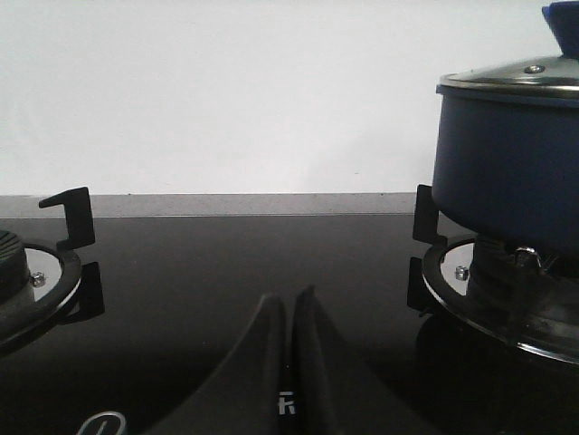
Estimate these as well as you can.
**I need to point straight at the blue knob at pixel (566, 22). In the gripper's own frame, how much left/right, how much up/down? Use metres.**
Right by 0.168m / up by 0.077m.

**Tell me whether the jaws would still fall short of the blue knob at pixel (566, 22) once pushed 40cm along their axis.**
No.

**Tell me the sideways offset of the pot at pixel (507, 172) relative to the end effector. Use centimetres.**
Right by 12.4cm.

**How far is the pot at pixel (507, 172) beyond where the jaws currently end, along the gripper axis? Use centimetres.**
14.1cm.

